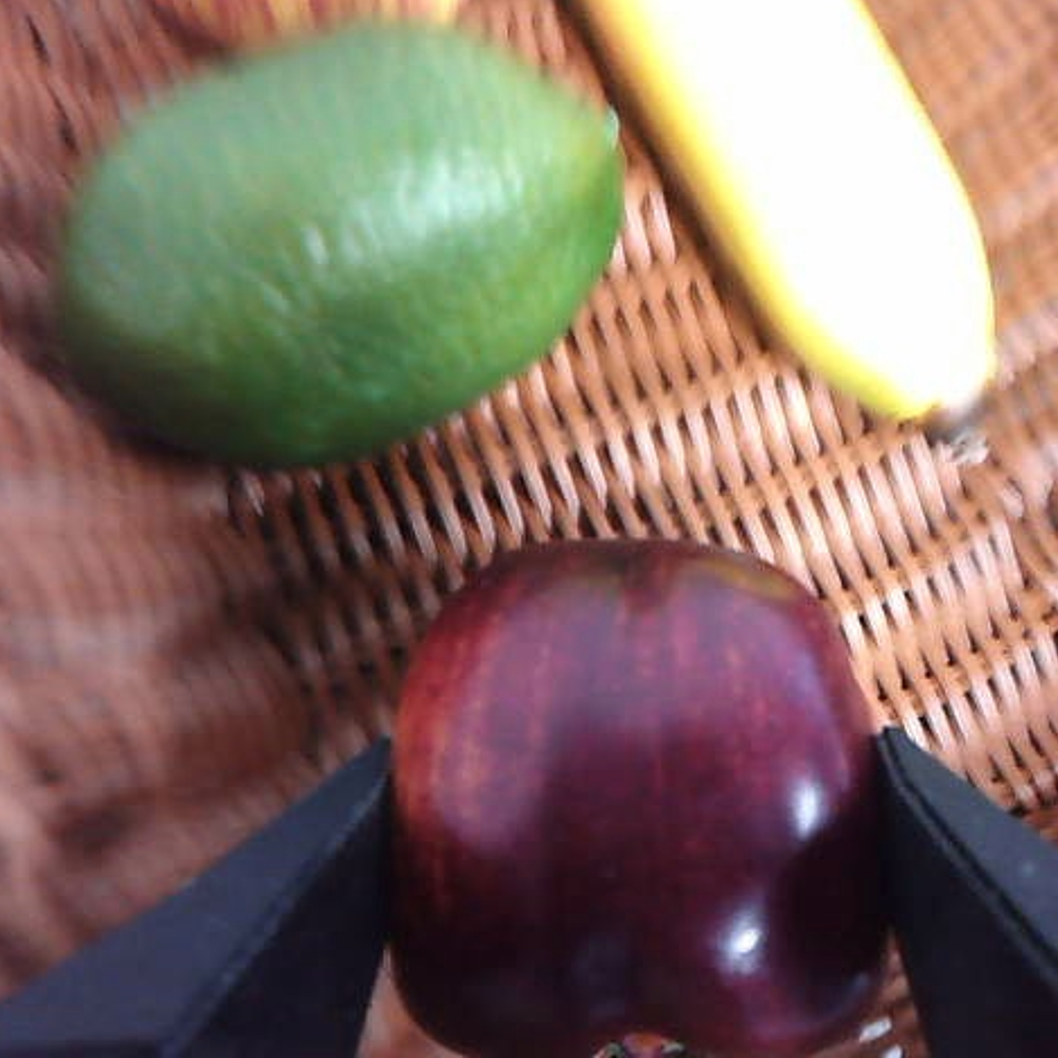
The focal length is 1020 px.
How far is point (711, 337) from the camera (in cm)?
19.1
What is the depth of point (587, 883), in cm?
9.8
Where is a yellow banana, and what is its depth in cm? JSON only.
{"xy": [768, 86], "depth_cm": 16.5}
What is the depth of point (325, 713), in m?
0.166
